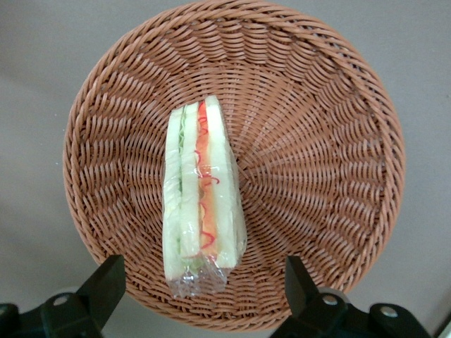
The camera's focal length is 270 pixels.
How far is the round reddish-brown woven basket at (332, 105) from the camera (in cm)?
23.2
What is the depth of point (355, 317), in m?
0.10
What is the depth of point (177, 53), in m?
0.24
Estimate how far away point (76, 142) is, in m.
0.23
